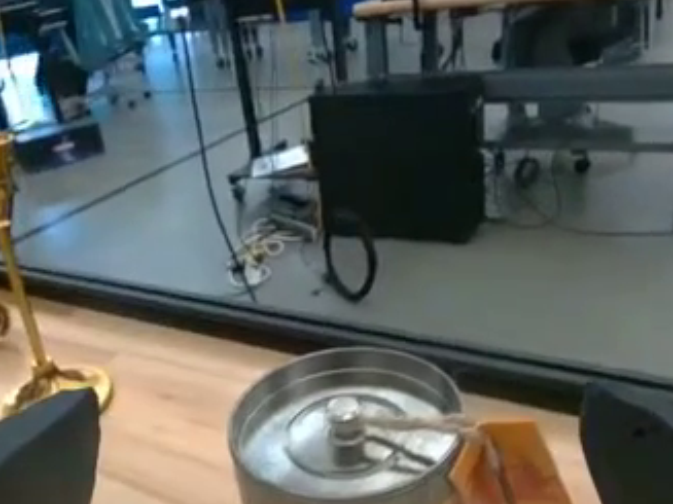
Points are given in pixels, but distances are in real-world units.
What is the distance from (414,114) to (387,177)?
0.849ft

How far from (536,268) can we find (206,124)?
2765 millimetres

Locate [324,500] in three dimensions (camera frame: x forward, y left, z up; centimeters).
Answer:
(18.5, 0.4, -7.1)

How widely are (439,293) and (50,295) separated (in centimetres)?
183.2

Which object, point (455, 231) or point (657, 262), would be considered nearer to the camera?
point (657, 262)

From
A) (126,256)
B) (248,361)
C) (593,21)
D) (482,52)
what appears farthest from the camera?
(482,52)

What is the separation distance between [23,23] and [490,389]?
471.8cm

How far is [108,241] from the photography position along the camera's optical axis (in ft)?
9.843

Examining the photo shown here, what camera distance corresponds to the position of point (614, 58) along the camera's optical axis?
2.662 meters

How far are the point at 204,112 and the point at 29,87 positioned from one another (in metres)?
1.325

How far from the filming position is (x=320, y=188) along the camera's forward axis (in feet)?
8.639

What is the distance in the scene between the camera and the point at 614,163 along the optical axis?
318.5cm

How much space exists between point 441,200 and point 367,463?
2.424m

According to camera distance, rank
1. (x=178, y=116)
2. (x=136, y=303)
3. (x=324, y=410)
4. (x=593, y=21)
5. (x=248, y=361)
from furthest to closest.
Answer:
(x=178, y=116), (x=593, y=21), (x=136, y=303), (x=248, y=361), (x=324, y=410)

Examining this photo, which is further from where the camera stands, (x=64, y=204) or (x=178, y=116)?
(x=178, y=116)

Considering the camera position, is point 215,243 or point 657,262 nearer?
point 657,262

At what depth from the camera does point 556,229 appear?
261.7 cm

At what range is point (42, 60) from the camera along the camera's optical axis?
440.7 centimetres

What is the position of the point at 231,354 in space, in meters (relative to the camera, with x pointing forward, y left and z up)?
(0.413, 0.067, -0.065)

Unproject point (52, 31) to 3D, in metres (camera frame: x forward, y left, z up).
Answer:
(4.432, 1.920, 1.484)

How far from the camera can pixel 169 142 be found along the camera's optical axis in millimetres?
4333

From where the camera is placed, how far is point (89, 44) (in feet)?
14.710

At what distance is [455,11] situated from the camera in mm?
2567
